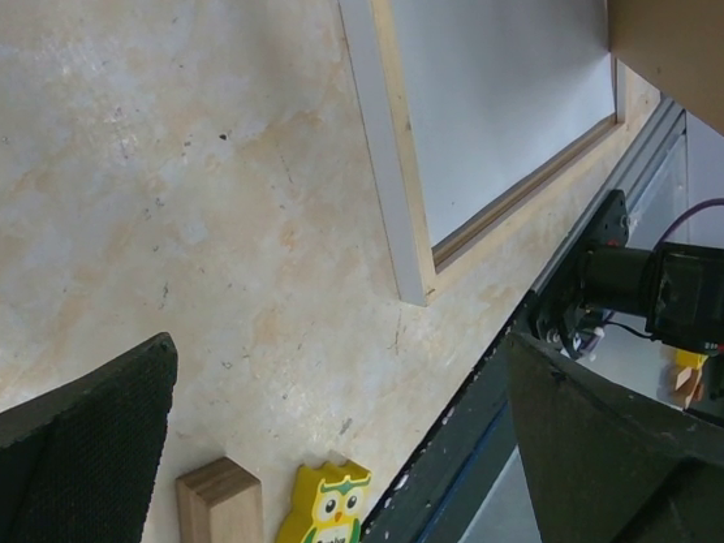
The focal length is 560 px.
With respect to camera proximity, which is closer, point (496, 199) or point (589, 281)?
point (496, 199)

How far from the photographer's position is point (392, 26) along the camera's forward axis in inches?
11.64

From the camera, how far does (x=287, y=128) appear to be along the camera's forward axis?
277 millimetres

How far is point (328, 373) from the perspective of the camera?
1.085 feet

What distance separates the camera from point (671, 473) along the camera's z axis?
0.077m

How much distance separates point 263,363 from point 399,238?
114mm

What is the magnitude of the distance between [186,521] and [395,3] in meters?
0.291

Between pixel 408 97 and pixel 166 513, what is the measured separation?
26.1cm

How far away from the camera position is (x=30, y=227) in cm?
19.9

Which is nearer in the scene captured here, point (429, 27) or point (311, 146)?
point (311, 146)

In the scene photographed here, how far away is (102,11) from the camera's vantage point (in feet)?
0.669

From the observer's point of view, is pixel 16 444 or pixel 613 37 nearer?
pixel 16 444

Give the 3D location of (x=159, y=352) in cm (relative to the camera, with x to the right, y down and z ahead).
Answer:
(-4.8, 1.9, 13.2)

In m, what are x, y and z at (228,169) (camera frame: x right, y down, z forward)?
(-0.062, -0.047, 0.256)

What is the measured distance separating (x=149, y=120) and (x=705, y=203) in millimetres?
769

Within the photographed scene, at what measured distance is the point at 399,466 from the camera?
403 millimetres

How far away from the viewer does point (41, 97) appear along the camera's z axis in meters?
0.194

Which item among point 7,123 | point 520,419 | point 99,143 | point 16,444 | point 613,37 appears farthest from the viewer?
point 613,37

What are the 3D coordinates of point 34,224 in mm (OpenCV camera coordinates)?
(-120, -17, 200)

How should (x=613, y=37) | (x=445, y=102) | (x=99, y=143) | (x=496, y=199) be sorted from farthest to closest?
(x=613, y=37) → (x=496, y=199) → (x=445, y=102) → (x=99, y=143)

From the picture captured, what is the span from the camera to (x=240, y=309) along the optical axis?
276 mm

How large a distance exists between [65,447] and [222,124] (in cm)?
18.9

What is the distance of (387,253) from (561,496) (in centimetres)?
24.5
